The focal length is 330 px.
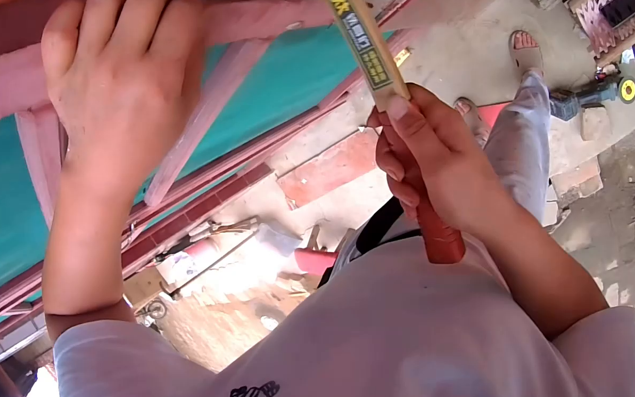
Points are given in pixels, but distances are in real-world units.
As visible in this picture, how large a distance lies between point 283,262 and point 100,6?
2114 mm

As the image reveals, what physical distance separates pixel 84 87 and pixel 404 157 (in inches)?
8.05

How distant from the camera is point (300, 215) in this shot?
6.456 feet

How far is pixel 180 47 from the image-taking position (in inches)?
5.24

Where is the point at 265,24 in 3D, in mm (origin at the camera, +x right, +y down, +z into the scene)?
(-42, -151, 253)

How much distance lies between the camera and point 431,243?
248 mm

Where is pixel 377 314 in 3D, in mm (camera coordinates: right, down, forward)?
(46, 86, 228)

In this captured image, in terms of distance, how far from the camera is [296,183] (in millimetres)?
1856

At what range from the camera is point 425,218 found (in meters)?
0.242

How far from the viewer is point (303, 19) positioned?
0.979 feet

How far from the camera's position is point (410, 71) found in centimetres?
121.4

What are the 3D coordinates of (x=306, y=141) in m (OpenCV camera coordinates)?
(-0.056, -0.297, 1.682)

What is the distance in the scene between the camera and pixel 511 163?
20.86 inches

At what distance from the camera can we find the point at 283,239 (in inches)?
83.88
